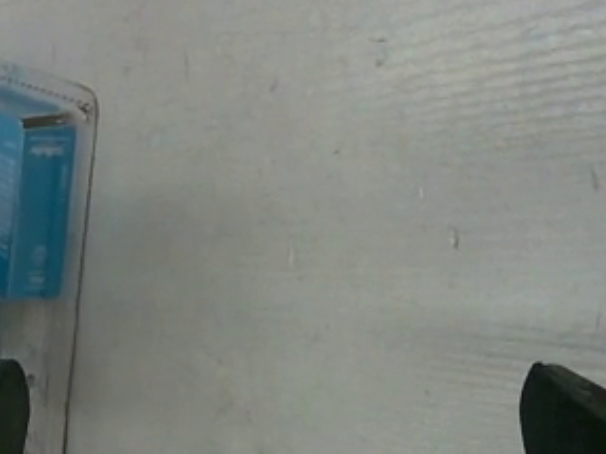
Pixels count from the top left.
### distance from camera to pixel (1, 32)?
320 mm

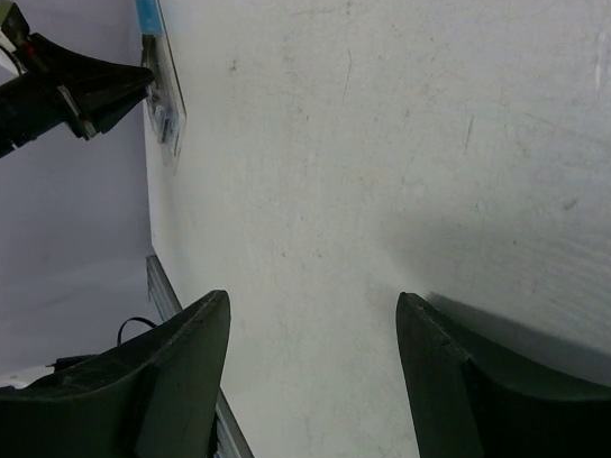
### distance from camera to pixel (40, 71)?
438 mm

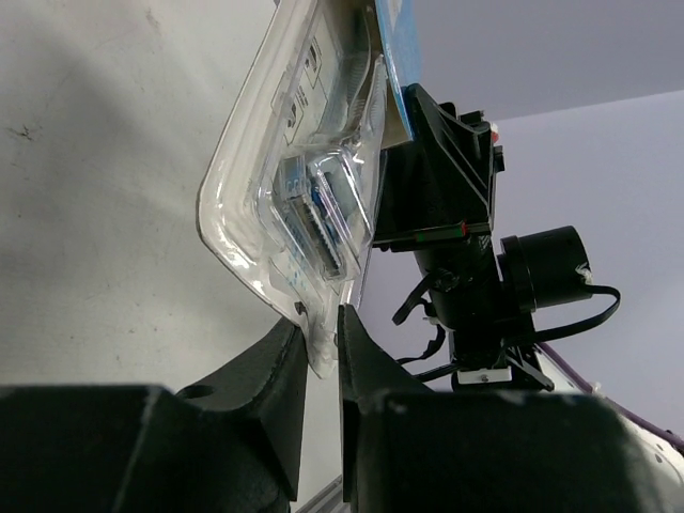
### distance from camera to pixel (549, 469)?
30 mm

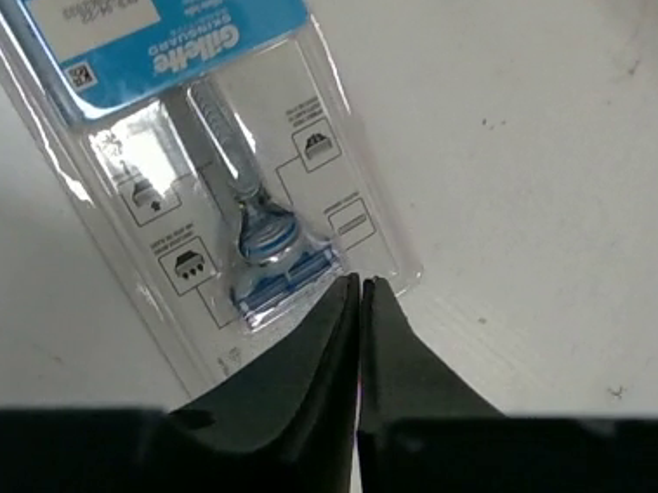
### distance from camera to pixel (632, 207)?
337 mm

